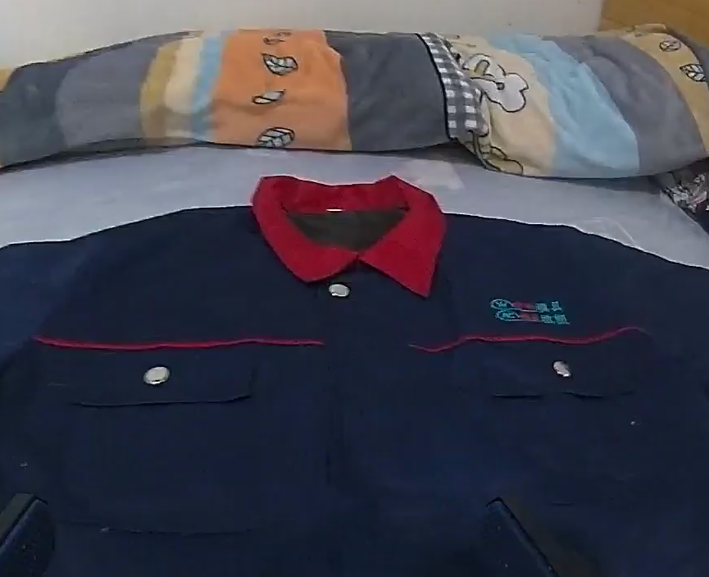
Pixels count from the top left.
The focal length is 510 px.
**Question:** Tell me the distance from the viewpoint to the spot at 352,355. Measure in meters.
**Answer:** 0.333m, roughly.

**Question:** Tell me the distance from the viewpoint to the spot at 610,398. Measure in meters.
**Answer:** 0.320m, roughly.

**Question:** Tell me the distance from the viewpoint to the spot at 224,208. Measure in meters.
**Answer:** 0.482m, roughly.

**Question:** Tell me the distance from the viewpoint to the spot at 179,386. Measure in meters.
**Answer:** 0.297m, roughly.

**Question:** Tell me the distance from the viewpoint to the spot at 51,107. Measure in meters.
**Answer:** 0.531m, roughly.

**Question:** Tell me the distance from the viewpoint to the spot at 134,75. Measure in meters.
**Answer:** 0.559m, roughly.

